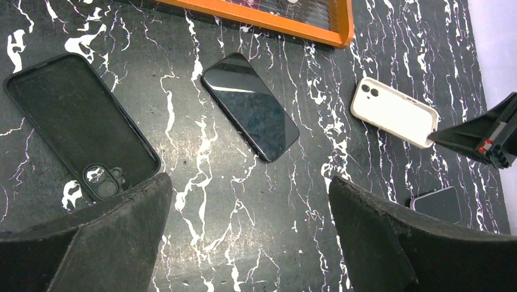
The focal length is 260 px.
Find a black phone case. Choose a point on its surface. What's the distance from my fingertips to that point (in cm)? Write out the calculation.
Where the fingertips would meet: pixel (249, 180), depth ≈ 14.9 cm
Black phone case: pixel (113, 176), depth ≈ 27.2 cm
Forward = object depth - fingertip depth = 27.2 - 14.9 = 12.3 cm
Right of the fingertips ≈ -14.3 cm
Down from the fingertips ≈ 1.1 cm
Straight-line distance = sqrt(forward^2 + right^2 + down^2) = sqrt(12.3^2 + (-14.3)^2 + 1.1^2) = 18.9 cm
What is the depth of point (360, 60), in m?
0.464
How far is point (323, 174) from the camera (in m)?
0.395
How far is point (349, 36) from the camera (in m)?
0.404
